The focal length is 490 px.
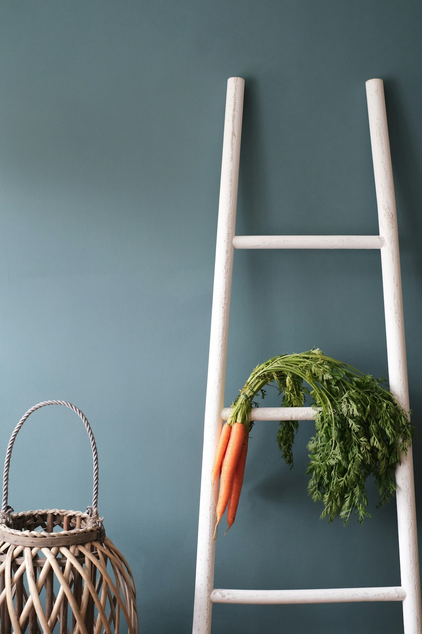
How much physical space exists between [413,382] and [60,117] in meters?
1.17

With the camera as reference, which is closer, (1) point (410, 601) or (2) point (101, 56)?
(1) point (410, 601)

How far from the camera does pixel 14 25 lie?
51.9 inches

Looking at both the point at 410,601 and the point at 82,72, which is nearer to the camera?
the point at 410,601

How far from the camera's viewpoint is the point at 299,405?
3.85 ft

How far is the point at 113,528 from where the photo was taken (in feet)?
4.22

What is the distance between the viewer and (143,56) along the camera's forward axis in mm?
1324

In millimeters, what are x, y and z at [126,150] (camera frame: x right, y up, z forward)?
(-225, 444, 1321)

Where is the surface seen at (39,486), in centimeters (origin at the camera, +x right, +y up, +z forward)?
(-45, -44, 129)

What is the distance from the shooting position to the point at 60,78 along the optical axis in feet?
4.34

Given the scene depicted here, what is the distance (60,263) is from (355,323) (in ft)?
2.62

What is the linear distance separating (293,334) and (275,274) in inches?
6.4

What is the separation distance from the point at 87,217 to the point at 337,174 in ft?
2.22

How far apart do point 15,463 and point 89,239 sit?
0.61 metres

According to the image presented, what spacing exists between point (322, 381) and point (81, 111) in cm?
94

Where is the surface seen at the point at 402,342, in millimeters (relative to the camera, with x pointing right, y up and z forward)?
(457, -62, 1182)

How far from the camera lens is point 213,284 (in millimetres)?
1307

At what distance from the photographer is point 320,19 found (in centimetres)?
133

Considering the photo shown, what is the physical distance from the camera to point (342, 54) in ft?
4.35

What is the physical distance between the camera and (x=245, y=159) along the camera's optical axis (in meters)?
1.33

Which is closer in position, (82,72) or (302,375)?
(302,375)
